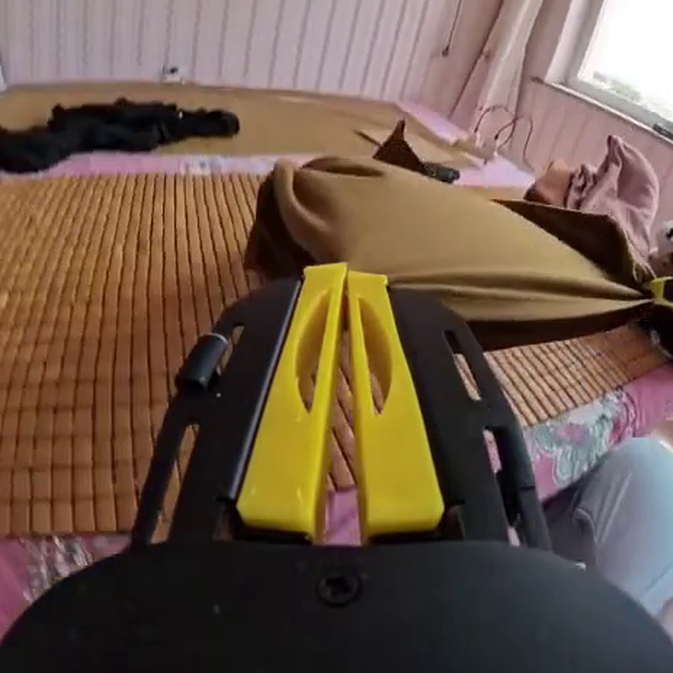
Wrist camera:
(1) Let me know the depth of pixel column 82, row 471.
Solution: 428 millimetres.
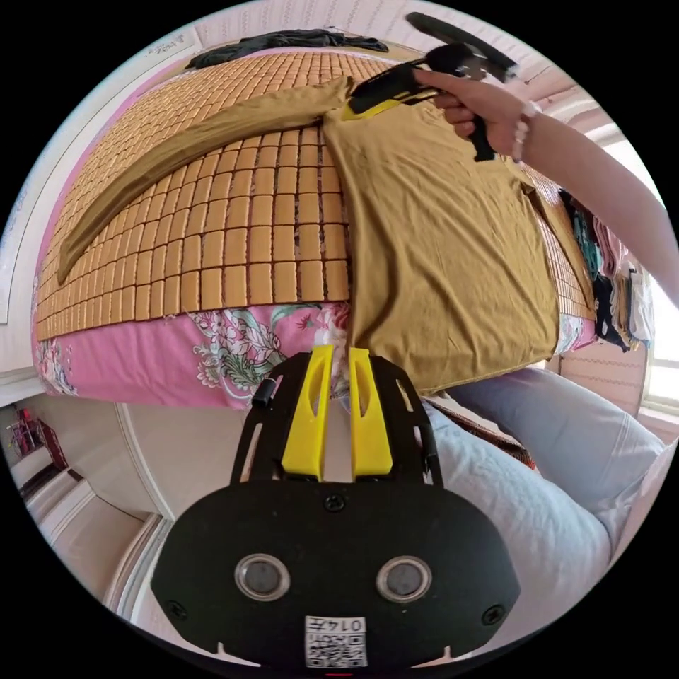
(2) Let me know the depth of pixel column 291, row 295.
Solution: 186 millimetres.
